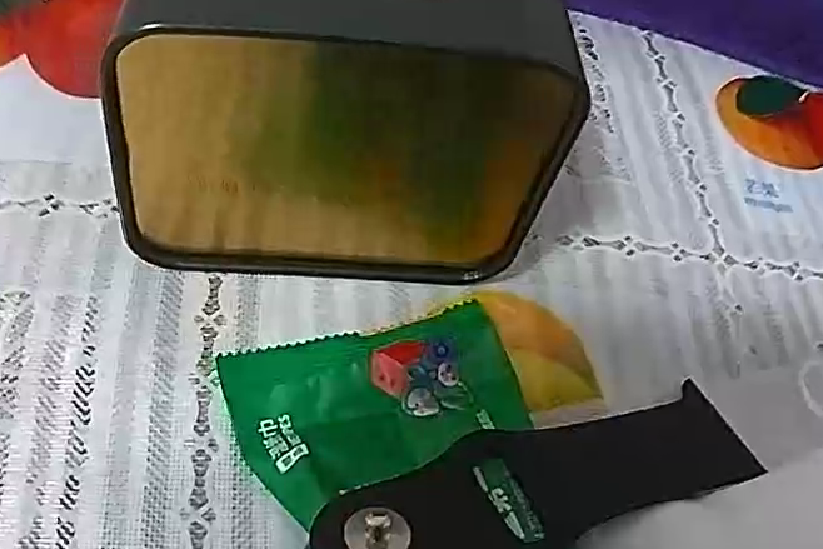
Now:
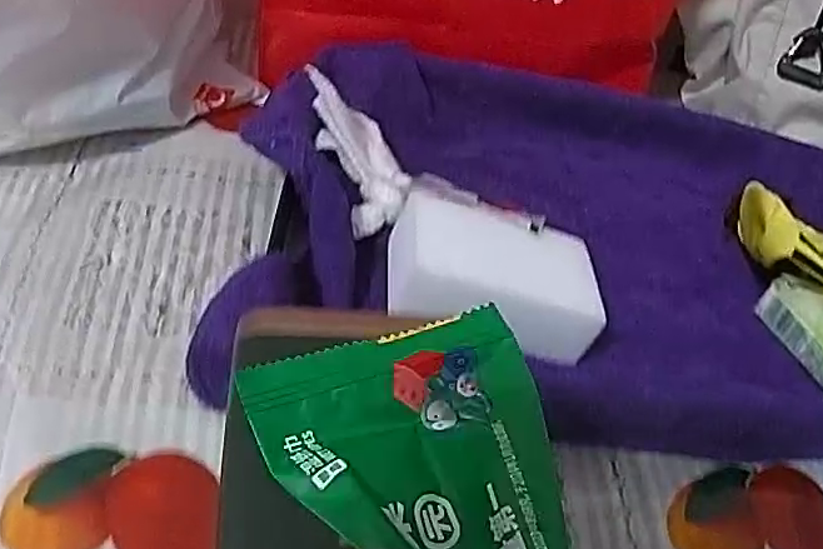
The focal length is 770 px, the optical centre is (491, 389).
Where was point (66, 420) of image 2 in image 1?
out of view
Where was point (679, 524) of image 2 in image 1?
[731, 111]
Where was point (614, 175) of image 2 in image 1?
out of view
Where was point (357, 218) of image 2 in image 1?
out of view
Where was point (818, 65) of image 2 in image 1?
out of view
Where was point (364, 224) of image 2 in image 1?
out of view
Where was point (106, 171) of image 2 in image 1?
out of view
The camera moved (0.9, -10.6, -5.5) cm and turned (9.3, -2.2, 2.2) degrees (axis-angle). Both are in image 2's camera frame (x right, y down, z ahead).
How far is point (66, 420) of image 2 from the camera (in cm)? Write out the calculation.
Same point in image 1: out of view, so can't triangulate
Depth ≈ 25.5 cm
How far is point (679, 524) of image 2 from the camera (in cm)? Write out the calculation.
Same point in image 1: (731, 111)
Lens distortion: too large to triangulate
Depth ≈ 29.0 cm
